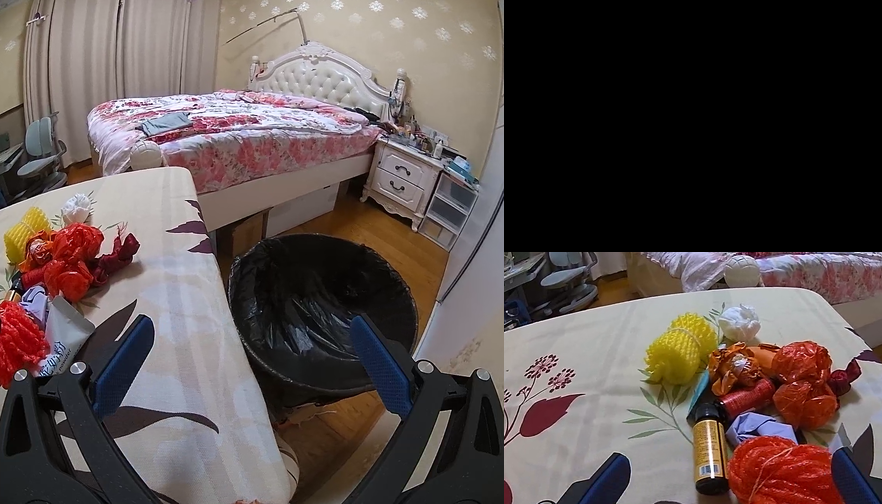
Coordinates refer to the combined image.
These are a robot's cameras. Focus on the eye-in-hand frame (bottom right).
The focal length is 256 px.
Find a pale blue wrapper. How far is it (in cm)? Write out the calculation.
Pixel: (759, 428)
Endpoints: (727, 430), (792, 426)
Size in pixels = sqrt((792 - 727)^2 + (430 - 426)^2) = 65 px
Physical size: about 4.8 cm
Depth = focal length * physical size / size in pixels = 256 * 4.8 / 65 = 18.9 cm
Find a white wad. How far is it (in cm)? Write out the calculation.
Pixel: (739, 322)
Endpoints: (718, 322), (760, 326)
Size in pixels = sqrt((760 - 718)^2 + (326 - 322)^2) = 42 px
Physical size: about 4.9 cm
Depth = focal length * physical size / size in pixels = 256 * 4.9 / 42 = 29.9 cm
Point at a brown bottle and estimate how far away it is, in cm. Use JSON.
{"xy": [710, 455], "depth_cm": 16.6}
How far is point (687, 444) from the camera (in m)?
0.196
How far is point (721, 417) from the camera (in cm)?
19.8
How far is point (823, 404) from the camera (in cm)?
18.7
